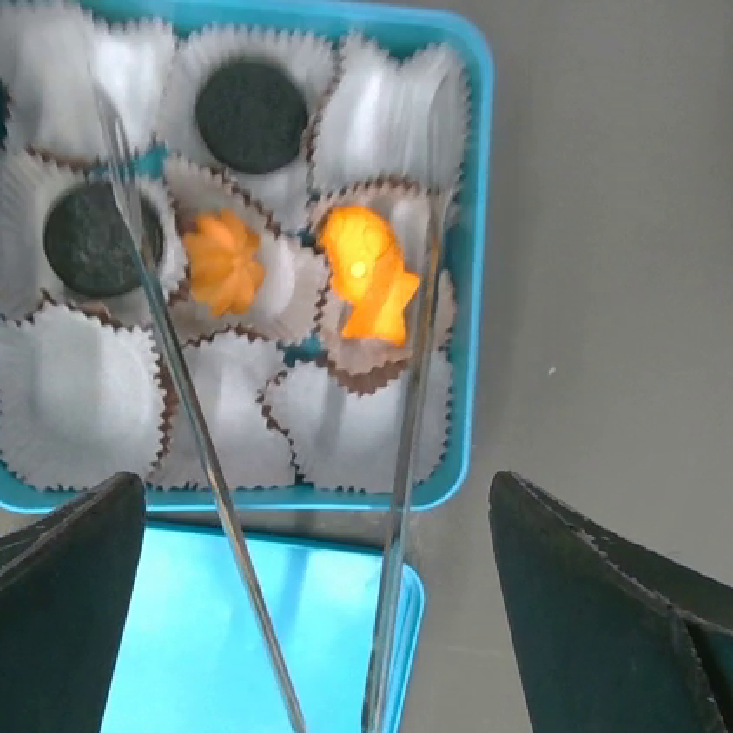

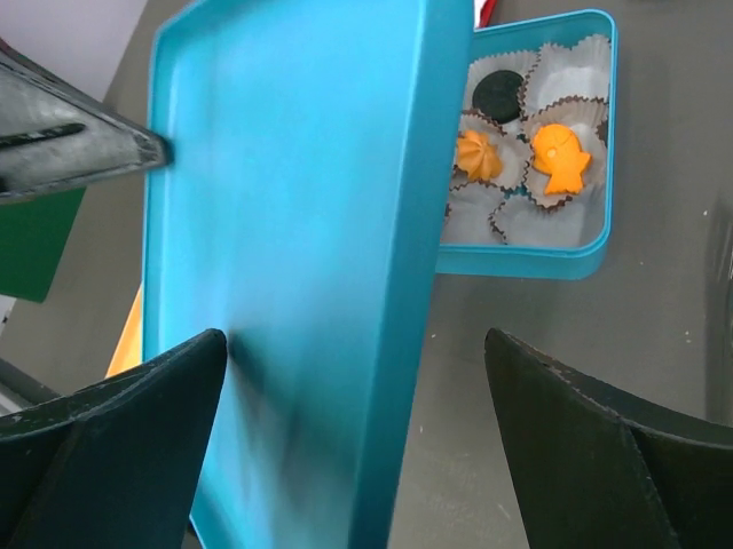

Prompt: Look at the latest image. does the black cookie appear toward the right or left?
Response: Right

